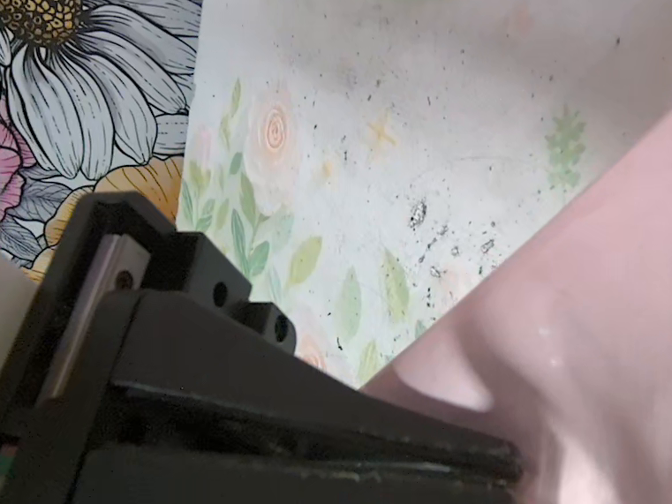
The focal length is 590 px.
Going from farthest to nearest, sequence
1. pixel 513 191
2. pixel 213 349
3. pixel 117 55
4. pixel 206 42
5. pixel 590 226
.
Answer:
pixel 117 55
pixel 206 42
pixel 513 191
pixel 213 349
pixel 590 226

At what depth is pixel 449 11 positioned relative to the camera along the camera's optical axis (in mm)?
322

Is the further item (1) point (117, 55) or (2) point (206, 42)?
(1) point (117, 55)

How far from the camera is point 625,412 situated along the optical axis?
0.307 ft

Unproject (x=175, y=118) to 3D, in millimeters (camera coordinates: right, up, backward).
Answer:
(-166, 134, -703)

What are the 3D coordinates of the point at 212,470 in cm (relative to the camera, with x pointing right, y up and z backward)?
(-2.1, -3.7, -11.2)

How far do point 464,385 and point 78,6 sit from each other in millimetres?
608

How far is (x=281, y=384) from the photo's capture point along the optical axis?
4.68 inches

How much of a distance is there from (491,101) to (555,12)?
0.167ft

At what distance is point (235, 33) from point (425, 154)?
10.88 inches

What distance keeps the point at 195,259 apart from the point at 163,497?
0.205 feet

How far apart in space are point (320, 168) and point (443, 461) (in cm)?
33.6

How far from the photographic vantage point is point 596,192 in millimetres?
104

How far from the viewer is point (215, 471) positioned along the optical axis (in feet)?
0.366

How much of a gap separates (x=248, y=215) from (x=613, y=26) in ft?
1.172

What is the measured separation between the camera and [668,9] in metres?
0.216

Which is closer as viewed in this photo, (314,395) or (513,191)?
(314,395)

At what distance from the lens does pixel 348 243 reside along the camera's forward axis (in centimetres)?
40.7

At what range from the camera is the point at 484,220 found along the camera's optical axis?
0.301 m

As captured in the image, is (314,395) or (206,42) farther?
(206,42)

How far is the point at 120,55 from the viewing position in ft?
2.149

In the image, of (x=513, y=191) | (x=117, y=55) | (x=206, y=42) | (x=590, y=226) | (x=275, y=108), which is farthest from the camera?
(x=117, y=55)

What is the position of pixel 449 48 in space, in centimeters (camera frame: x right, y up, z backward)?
(6.5, 10.3, -32.2)
